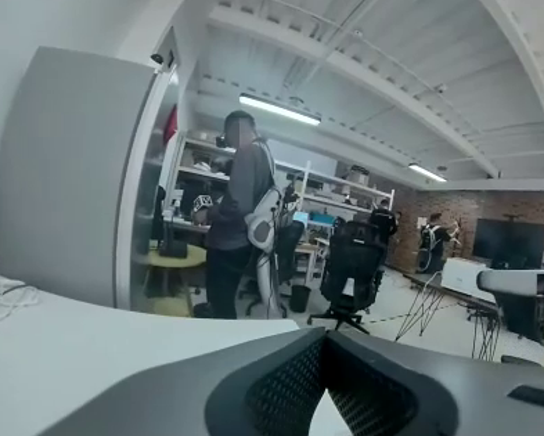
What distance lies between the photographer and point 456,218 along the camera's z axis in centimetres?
324.0

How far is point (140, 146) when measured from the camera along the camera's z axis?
2.087ft

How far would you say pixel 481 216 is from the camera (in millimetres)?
2818

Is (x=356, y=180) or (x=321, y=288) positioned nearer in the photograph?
(x=321, y=288)

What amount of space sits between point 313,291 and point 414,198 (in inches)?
134.80

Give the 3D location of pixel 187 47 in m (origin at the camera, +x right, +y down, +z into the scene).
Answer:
(-0.839, -1.497, 1.623)

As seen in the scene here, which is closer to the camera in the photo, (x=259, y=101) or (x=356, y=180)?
(x=259, y=101)

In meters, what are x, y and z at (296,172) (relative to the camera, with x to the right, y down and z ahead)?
(0.424, -0.816, 3.699)

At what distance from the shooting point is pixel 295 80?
273.8 cm

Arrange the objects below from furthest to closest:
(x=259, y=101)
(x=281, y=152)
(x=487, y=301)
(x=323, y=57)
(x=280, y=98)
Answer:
(x=281, y=152)
(x=280, y=98)
(x=259, y=101)
(x=323, y=57)
(x=487, y=301)

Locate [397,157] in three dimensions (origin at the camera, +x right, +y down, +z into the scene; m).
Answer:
(2.657, -1.369, 3.898)

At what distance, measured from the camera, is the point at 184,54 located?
5.383 ft

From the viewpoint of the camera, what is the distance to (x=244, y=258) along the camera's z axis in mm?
1218

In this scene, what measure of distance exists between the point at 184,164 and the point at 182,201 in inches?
24.11

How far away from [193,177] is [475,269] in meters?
3.80

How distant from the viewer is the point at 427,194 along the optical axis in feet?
12.84

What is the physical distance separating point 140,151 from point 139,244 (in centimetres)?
37.2

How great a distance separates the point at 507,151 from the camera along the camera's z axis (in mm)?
2039

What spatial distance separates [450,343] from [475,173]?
12.266ft

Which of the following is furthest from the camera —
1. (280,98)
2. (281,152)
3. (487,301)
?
(281,152)

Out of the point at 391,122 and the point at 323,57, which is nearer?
the point at 323,57

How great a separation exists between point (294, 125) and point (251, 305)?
3.29 meters

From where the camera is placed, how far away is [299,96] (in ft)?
10.22
